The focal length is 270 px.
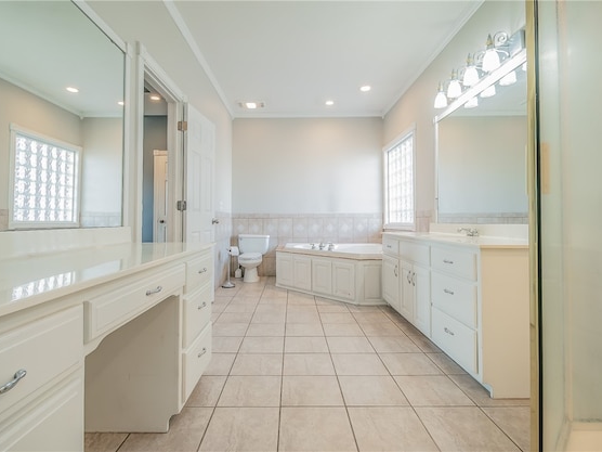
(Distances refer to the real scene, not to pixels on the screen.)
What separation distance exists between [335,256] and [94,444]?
2611mm

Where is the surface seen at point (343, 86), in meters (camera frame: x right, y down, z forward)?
(0.54, -1.82, 3.52)

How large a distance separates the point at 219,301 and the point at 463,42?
3.45 m

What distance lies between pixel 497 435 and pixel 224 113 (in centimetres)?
423

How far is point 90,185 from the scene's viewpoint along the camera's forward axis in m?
1.31

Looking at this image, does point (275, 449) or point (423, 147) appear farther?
point (423, 147)

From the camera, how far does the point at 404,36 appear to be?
2599 mm

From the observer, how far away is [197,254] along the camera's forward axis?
4.43 ft

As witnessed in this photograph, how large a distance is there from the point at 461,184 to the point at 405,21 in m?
1.52

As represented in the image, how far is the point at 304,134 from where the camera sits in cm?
442

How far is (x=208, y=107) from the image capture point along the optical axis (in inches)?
125

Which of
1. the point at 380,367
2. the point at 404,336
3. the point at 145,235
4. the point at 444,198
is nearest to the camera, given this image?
the point at 380,367

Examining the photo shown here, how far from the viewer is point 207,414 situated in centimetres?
127

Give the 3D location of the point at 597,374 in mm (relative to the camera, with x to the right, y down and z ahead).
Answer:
(850, 428, 820)

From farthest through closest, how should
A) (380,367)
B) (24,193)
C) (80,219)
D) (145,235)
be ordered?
(145,235), (380,367), (80,219), (24,193)

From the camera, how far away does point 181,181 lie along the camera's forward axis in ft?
7.84

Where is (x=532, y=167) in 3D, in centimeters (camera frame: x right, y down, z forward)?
(70, -18, 86)

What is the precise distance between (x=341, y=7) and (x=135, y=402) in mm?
2984

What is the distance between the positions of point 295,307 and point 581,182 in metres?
2.49

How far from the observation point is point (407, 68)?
315cm

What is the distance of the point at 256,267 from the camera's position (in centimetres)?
408

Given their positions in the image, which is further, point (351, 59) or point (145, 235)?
point (145, 235)

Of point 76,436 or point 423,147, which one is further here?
point 423,147
